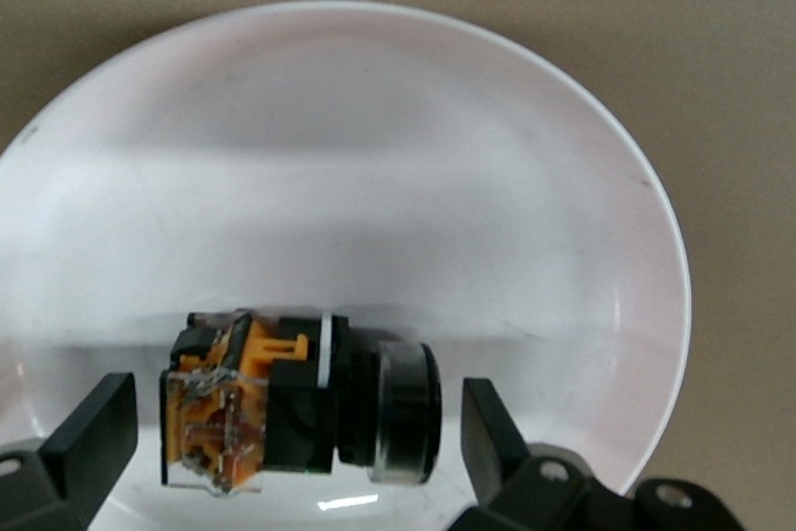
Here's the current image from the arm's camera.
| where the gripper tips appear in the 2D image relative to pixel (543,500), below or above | above |
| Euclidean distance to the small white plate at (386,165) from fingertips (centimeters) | 7.3 |
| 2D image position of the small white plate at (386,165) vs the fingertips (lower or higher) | higher |
